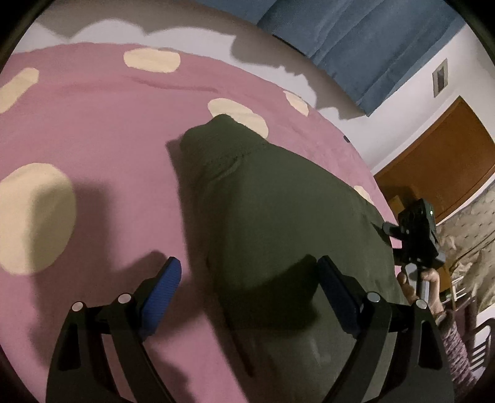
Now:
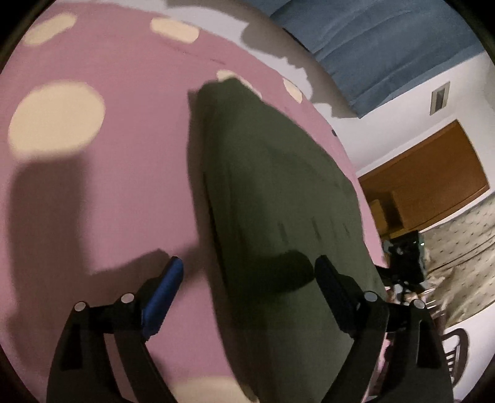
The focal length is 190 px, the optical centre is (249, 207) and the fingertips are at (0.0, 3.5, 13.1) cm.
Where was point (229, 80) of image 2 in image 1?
[216, 119]
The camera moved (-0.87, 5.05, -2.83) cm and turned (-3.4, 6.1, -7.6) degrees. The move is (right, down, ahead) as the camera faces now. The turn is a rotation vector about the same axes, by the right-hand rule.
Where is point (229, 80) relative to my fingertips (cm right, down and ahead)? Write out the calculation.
In image 1: (216, 119)
Lens distortion: too large to triangulate
Depth by eye ≈ 17.3 cm
Right of the camera ≈ -2.3 cm
Down from the camera ≈ -13.8 cm
Offset = (right, down, depth) - fingertips = (-2.3, -13.8, 17.3) - (0.0, 3.5, 13.1) = (-2.3, -17.3, 4.2) cm
Between the fingers? no
